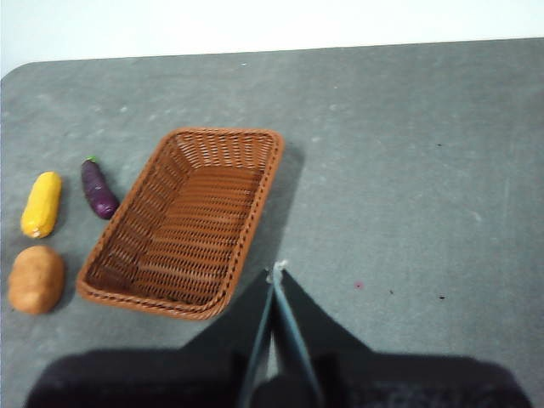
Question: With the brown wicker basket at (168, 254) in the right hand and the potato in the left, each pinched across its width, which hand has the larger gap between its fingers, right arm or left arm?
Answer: right arm

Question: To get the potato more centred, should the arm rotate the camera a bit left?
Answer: yes

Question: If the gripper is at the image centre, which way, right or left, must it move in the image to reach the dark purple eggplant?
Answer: left

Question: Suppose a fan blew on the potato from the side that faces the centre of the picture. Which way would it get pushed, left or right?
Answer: left

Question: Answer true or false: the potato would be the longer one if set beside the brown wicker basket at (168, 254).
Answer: false

